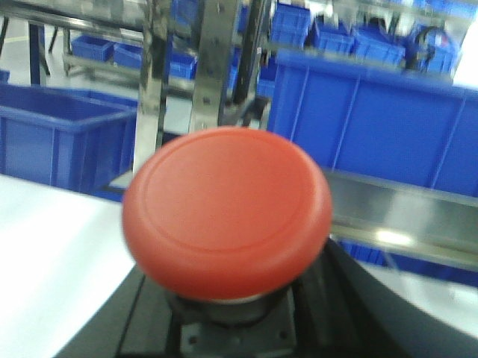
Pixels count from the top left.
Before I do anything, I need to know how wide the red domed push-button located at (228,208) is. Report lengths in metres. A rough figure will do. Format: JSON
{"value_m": 0.04}
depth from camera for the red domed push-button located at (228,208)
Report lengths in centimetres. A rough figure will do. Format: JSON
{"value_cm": 8}
